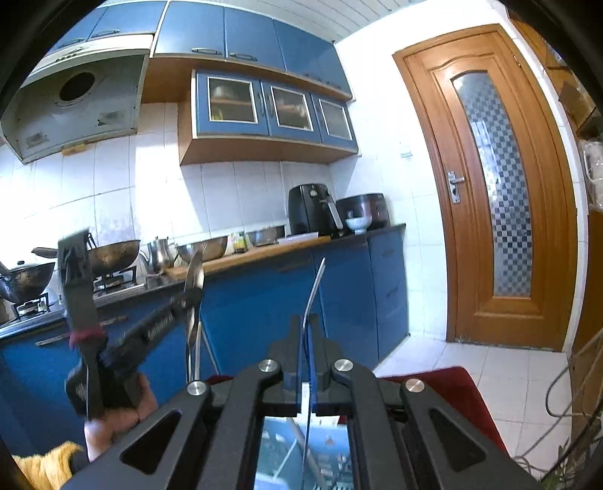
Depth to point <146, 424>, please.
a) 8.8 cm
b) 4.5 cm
b) 4.5 cm
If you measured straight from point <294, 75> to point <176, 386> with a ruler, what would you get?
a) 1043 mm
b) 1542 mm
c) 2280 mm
b) 1542 mm
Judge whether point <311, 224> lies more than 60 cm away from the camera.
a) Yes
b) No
a) Yes
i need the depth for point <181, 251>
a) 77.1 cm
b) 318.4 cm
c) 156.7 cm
a) 77.1 cm
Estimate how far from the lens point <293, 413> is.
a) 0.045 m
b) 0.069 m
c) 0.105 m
b) 0.069 m
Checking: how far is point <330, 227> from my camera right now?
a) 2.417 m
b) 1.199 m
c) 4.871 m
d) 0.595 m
b) 1.199 m
